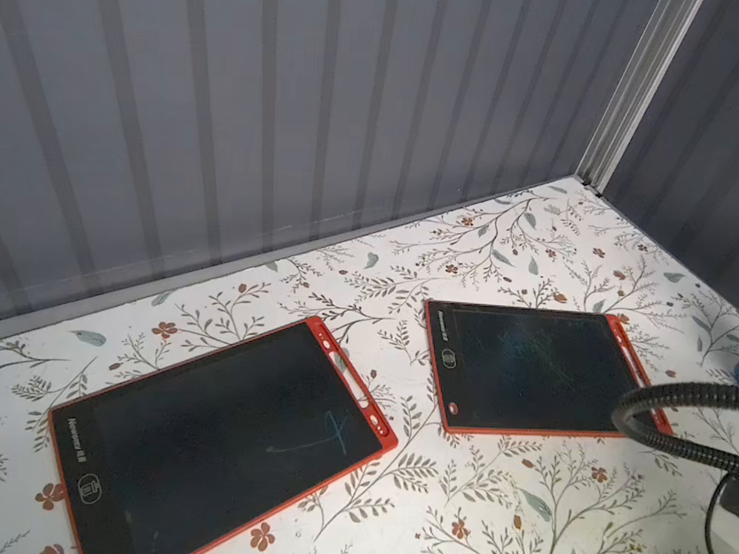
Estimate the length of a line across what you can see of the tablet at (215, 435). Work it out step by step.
Real size ≈ 13.8 cm
Edge pixels: (189, 361), (248, 527)
Apparent size = √((248 - 189)² + (527 - 361)²) = 176 px
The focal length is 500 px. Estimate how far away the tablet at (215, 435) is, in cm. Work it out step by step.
Distance = focal length · real size / apparent size = 500 · 13.8 / 176 = 39.2 cm
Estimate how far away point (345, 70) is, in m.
0.459
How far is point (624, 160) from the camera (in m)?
0.764
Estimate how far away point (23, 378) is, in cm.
37.9
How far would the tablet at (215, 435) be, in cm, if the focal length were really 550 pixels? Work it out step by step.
Distance = focal length · real size / apparent size = 550 · 13.8 / 176 = 43.1 cm
